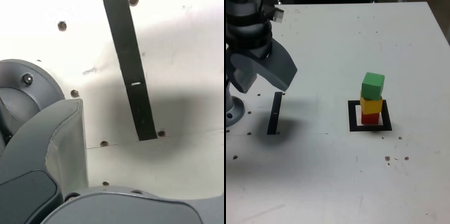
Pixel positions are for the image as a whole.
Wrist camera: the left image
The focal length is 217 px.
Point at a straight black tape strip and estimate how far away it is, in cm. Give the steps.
Pixel: (129, 66)
Opposite edges: (120, 68), (141, 63)
Span in the image = sqrt((141 - 120)^2 + (68 - 63)^2) = 22 px
Real span: about 1.9 cm
Distance = focal length * real span / span in the image = 217 * 1.9 / 22 = 18.7 cm
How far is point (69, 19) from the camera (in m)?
0.191
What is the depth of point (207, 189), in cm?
26.5
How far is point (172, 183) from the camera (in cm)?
27.0
